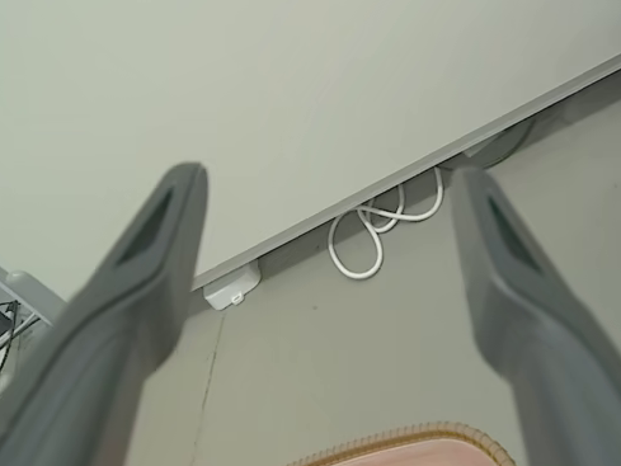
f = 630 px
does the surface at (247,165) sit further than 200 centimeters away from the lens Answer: nope
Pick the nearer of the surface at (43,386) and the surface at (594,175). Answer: the surface at (43,386)
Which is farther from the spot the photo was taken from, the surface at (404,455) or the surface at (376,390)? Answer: the surface at (376,390)
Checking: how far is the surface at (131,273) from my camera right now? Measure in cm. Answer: 8.4 centimeters
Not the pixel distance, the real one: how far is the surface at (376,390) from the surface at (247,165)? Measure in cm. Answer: 33.6 centimeters
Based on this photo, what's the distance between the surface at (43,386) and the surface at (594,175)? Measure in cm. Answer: 78.3 centimeters
